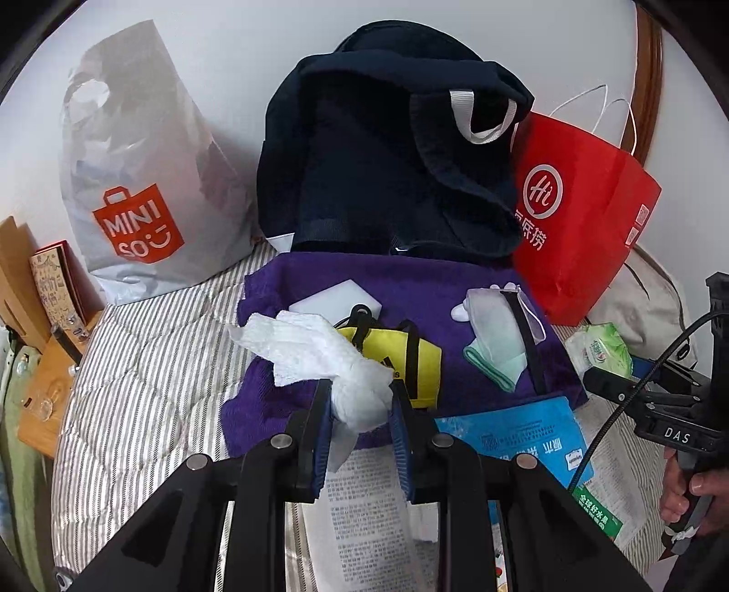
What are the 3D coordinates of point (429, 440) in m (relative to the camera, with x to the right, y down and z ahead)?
(0.021, 0.038, 0.077)

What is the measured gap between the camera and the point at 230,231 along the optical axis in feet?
1.02

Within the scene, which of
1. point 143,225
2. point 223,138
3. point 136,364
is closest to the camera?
point 143,225

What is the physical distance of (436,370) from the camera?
23.1cm

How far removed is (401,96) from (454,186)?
0.13 m

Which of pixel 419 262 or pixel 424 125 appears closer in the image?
pixel 424 125

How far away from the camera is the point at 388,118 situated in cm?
28.6

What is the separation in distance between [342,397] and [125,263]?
1.028 feet

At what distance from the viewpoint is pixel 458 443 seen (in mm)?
74

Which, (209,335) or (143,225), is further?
(209,335)

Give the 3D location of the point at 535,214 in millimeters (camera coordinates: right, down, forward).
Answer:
(257, -148, 331)

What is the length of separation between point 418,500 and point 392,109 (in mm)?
374

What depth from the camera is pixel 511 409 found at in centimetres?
18.6

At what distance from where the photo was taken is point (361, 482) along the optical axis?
0.19 metres

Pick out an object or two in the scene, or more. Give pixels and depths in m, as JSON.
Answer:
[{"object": "crumpled white tissue", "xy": [318, 359], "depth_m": 0.120}, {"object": "dark blue bag", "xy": [391, 168], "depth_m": 0.342}, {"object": "purple towel", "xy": [460, 278], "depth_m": 0.352}]

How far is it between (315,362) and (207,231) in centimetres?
24.5

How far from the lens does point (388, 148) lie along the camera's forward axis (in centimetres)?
32.0

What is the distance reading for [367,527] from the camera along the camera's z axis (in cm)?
16.6
